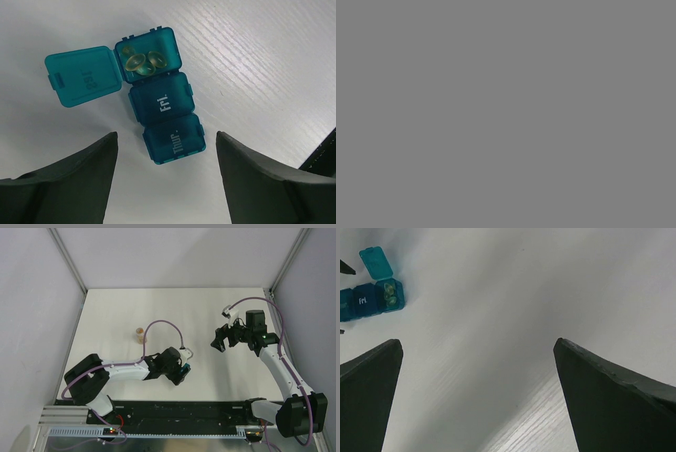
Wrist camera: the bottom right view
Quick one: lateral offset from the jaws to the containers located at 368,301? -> 13.4 cm to the left, approximately.
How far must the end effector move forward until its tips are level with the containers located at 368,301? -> 13.5 cm or so.
